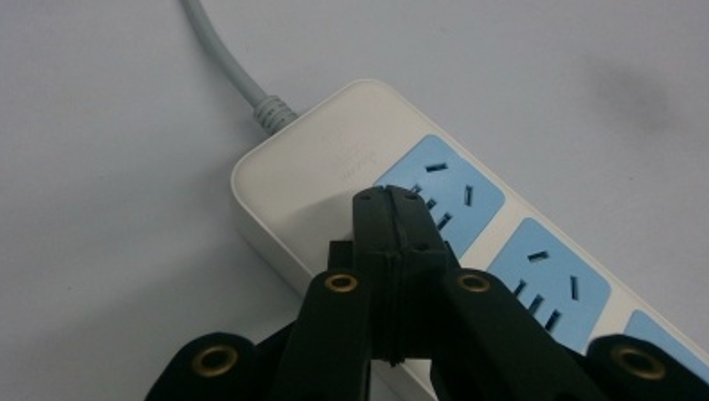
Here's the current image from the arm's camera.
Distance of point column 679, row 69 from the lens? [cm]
23.6
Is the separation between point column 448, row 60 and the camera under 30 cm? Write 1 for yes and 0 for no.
1
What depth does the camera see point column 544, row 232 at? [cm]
12.5
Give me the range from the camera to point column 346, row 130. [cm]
12.7
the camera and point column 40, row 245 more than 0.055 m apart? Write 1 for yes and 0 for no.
1
